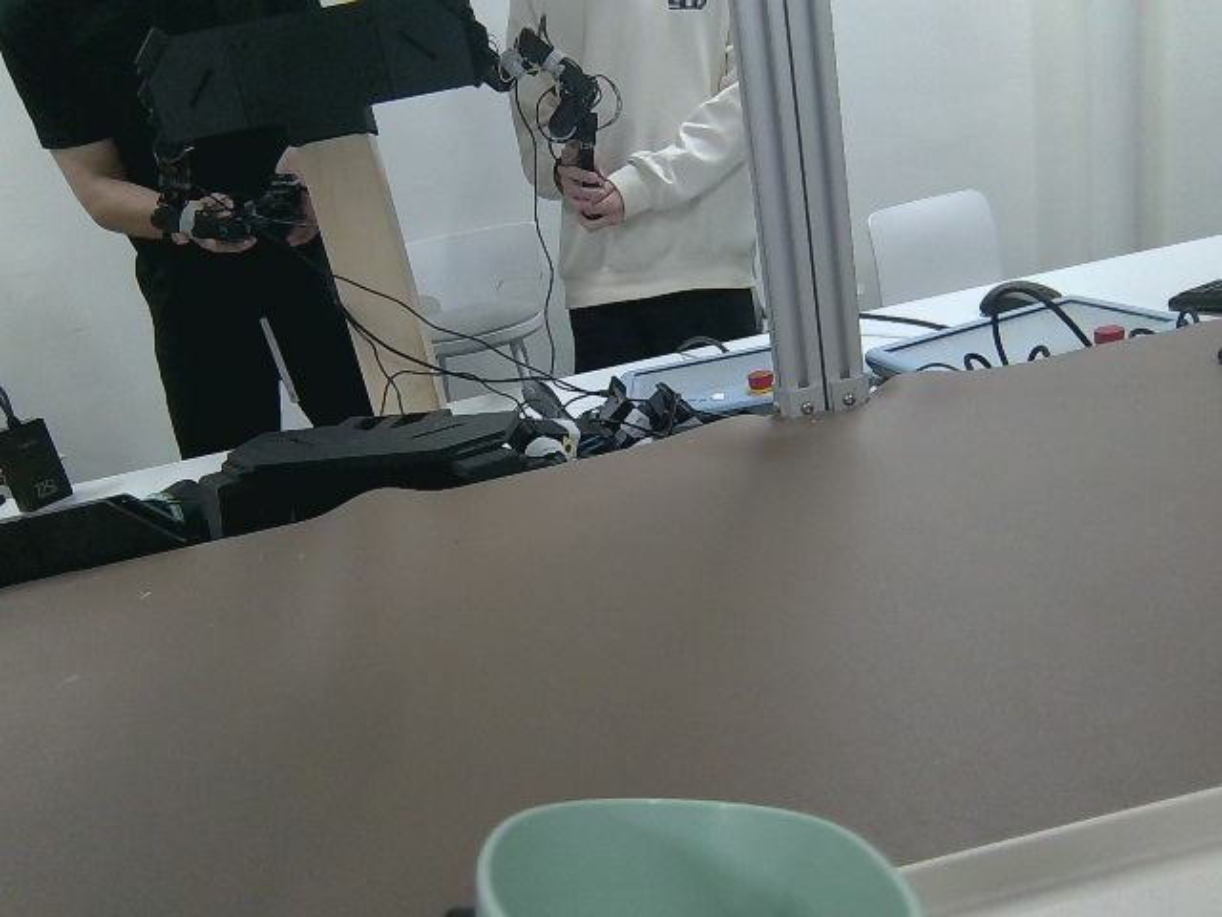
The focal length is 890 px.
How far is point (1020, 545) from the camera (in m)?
0.446
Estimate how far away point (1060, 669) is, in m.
0.353
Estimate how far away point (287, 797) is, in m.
0.368
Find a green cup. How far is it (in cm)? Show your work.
Position in the image: (592, 858)
Edges: (480, 857), (881, 857)
Size in the image = 881 - 480 = 401 px
Real size: about 8.3 cm
Distance from the camera = focal length * real size / size in the image = 890 * 8.3 / 401 = 18.4 cm
